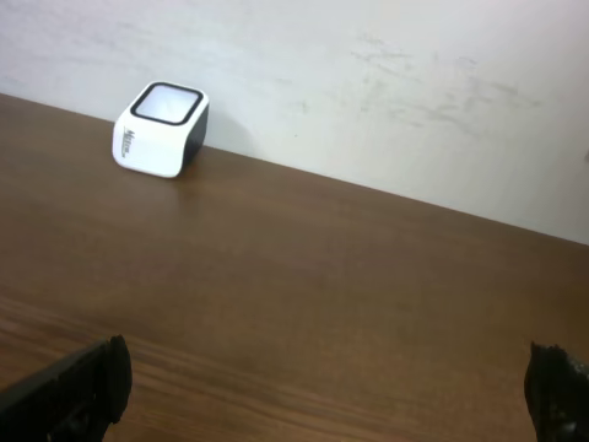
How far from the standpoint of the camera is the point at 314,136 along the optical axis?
0.61 m

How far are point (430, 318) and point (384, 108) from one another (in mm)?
320

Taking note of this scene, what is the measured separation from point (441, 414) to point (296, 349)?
11.9cm

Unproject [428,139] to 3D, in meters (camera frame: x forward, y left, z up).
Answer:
(0.582, -0.201, 0.122)

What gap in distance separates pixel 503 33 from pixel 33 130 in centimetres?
64.7

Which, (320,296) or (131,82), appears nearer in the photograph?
(320,296)

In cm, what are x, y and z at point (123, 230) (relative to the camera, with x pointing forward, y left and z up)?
(41.4, 17.3, -0.9)

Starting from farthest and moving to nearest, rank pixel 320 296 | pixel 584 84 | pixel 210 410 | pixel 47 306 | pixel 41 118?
1. pixel 41 118
2. pixel 584 84
3. pixel 320 296
4. pixel 47 306
5. pixel 210 410

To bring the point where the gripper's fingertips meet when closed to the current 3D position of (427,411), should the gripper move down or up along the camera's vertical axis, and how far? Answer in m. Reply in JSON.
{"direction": "down", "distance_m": 0.108}

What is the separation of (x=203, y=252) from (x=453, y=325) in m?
0.26

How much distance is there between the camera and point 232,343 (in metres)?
0.31

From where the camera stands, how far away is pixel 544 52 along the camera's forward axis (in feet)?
1.64

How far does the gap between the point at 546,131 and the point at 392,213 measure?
25.0cm

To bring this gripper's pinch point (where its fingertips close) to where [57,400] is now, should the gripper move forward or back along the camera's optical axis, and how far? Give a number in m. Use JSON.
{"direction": "back", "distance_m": 0.020}

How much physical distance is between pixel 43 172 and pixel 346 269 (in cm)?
37.0

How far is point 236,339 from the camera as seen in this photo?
12.49 inches

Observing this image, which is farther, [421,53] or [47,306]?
[421,53]

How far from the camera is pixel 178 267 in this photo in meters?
0.38

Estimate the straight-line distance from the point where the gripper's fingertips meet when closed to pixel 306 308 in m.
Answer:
0.27

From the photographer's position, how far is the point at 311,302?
0.37 meters

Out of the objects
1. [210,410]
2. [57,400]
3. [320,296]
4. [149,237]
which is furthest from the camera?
[149,237]

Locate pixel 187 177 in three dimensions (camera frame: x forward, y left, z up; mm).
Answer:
(540, 142, 58)

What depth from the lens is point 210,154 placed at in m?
0.62

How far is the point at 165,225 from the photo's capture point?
0.43m

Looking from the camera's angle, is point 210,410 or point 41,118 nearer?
point 210,410

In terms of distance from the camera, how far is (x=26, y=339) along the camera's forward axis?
0.28 metres

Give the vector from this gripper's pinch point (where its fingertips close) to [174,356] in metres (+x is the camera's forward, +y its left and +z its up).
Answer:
(0.199, 0.092, -0.064)
